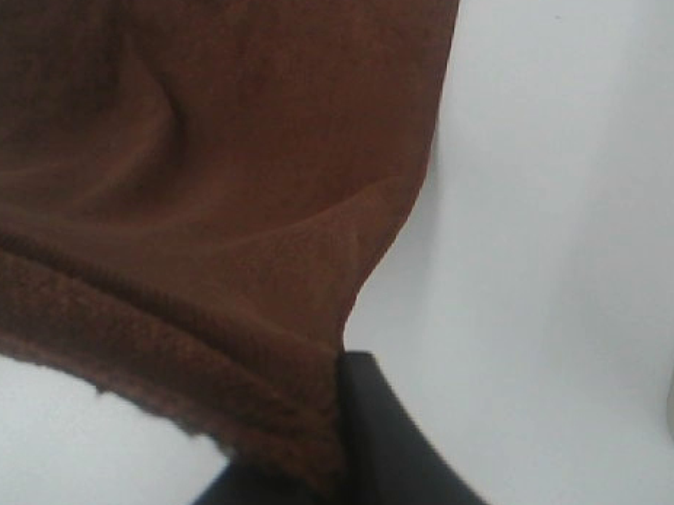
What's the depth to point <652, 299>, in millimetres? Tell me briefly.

The camera sees point <652, 299> at a depth of 491 millimetres.

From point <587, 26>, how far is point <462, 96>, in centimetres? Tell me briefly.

Point <587, 26> and point <462, 96> are 10.7 centimetres apart.

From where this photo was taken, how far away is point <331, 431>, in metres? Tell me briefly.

Point <331, 431> lies at roughly 0.100 metres from the camera.

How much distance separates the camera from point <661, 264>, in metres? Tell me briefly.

Point <661, 264> lies at roughly 0.496 metres from the camera.

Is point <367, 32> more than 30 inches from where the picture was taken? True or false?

false

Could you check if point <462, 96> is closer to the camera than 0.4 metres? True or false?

false

